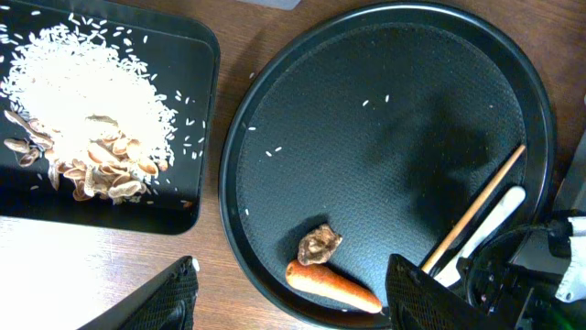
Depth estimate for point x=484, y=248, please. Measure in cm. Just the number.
34
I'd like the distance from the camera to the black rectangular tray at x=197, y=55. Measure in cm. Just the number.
27
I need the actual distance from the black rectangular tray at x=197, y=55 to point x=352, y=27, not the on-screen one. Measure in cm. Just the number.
15
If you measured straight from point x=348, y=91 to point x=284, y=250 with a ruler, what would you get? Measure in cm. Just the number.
18
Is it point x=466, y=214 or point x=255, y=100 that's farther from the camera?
point x=466, y=214
